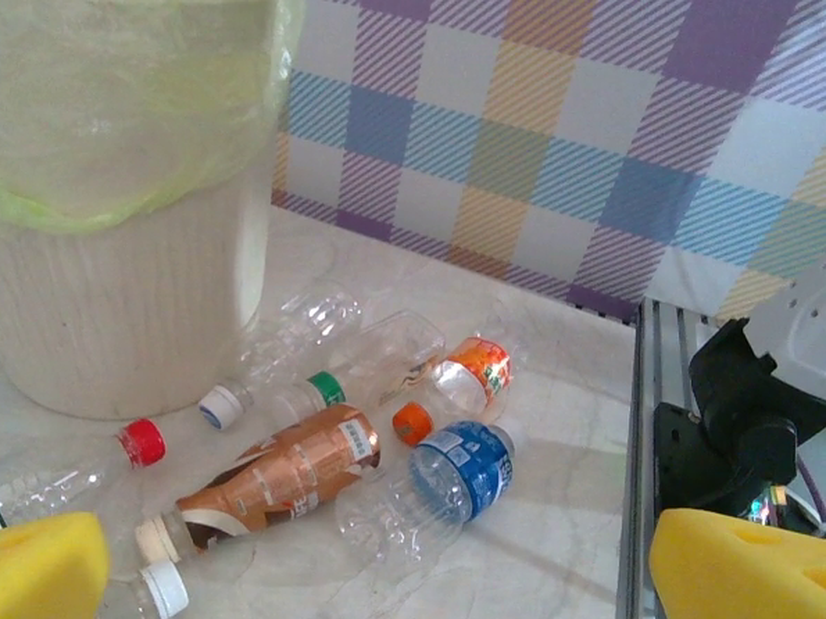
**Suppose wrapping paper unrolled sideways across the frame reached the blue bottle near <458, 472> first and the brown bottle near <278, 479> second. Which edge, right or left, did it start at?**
right

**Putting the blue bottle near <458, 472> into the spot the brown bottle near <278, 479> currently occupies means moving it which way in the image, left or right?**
left

